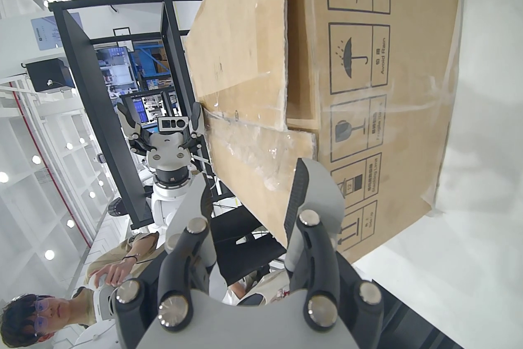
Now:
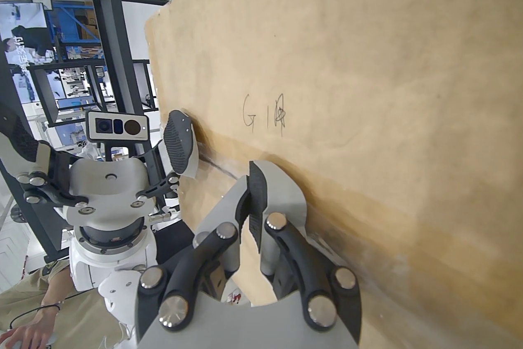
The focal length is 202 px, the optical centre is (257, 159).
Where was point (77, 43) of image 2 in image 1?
[154, 76]
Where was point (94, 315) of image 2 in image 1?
hidden
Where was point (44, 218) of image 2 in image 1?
[133, 196]
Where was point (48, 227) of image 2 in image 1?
[136, 202]
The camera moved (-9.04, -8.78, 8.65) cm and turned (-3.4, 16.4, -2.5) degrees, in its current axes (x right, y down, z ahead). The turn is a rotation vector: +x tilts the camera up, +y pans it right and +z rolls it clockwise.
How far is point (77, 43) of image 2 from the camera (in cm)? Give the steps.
Match in image 1: (154, 76)
Lens distortion: too large to triangulate
Depth ≈ 186.1 cm
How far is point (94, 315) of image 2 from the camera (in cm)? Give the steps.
Match in image 1: hidden, so can't triangulate
Depth ≈ 59.5 cm
